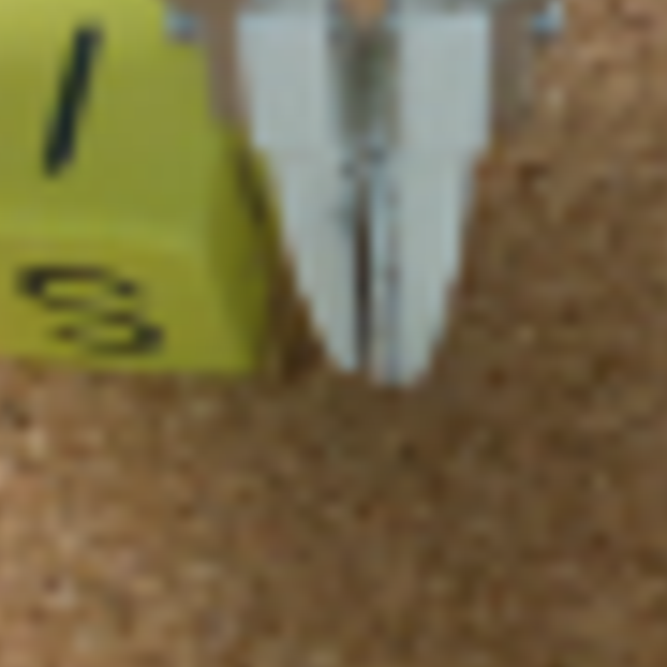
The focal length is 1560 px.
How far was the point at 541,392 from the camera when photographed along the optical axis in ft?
0.63

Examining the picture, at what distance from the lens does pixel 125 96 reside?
0.565 feet

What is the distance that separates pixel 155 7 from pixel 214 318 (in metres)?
0.04

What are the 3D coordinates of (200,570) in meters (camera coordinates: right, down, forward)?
(-0.016, 0.028, 0.187)

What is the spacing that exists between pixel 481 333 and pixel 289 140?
0.04 metres

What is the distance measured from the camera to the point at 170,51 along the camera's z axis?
0.571 feet

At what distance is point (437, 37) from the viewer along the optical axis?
19.2 cm

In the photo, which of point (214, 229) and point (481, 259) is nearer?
point (214, 229)

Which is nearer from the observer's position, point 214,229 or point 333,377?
point 214,229

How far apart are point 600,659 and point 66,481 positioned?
0.07m

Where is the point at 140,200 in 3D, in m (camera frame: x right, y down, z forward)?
(-0.020, -0.014, 0.167)

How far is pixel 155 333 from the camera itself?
18.6 centimetres

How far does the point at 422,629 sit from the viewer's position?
18.1 centimetres

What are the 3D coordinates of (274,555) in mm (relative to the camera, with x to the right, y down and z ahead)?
(-7, 26, 187)

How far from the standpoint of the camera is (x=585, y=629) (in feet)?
0.59

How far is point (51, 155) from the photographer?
0.555ft

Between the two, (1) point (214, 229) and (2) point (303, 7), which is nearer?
(1) point (214, 229)

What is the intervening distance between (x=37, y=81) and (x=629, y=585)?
88 millimetres

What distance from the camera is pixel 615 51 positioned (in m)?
0.21

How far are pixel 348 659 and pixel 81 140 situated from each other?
0.07m

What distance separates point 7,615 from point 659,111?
105mm
